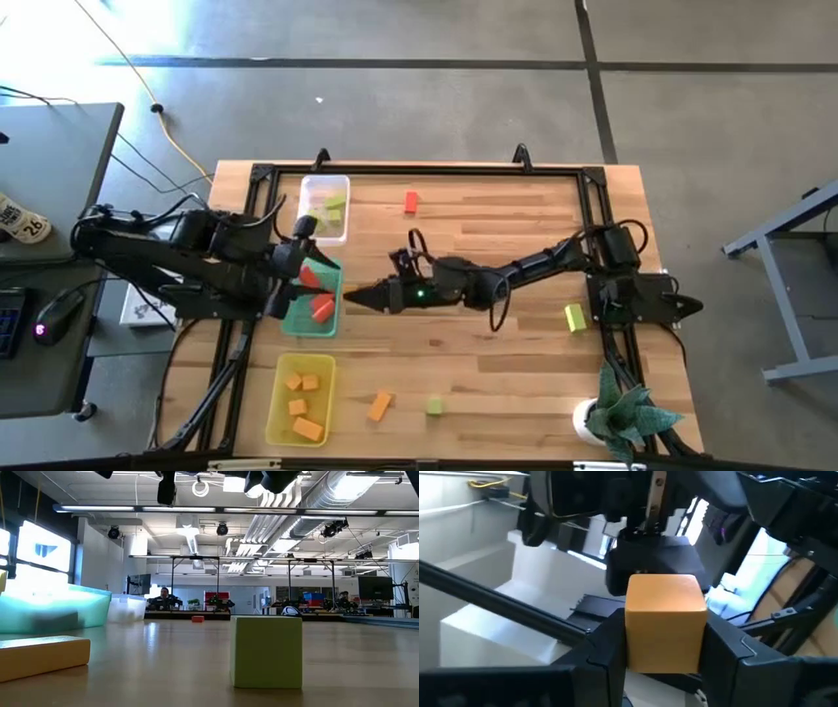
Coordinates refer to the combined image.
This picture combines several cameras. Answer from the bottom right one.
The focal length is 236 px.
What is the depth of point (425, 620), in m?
2.537
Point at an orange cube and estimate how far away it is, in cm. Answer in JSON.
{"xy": [664, 622], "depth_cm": 8.5}
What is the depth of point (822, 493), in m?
0.324
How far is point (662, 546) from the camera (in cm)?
17.7
